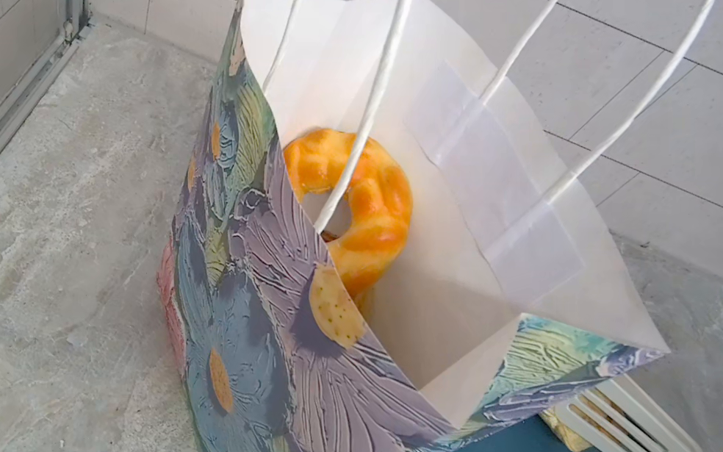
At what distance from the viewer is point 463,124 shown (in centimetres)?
32.4

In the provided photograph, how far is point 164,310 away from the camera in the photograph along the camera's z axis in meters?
0.40

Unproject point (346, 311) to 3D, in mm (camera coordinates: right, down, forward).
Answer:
(-7, 29, 185)

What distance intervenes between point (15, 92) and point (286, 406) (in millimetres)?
467

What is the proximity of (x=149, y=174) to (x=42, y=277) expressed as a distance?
0.502 feet

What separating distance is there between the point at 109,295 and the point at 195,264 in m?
0.14

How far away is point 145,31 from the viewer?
61.6cm

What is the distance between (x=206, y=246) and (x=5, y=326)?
20.0cm

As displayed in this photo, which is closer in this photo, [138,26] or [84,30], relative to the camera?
[84,30]

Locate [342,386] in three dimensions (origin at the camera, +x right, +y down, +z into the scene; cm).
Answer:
(-0.8, 5.8, 19.5)

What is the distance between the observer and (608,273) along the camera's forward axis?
26.1cm

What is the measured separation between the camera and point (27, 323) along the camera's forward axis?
33.3cm

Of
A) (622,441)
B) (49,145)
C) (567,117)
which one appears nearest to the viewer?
(49,145)

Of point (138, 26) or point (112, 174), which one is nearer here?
point (112, 174)

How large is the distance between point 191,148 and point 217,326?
0.29 m

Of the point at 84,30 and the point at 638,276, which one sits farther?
the point at 638,276

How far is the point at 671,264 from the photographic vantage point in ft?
2.65

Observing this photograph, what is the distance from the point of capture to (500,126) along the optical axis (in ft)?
1.01

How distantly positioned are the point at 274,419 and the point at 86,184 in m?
0.32

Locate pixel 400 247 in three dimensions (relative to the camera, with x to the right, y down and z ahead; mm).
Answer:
(22, 15, 363)

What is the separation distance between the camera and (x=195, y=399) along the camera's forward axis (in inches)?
13.45

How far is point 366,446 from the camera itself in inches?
7.55

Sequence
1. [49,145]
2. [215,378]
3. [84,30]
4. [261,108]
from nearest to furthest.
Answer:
[261,108], [215,378], [49,145], [84,30]
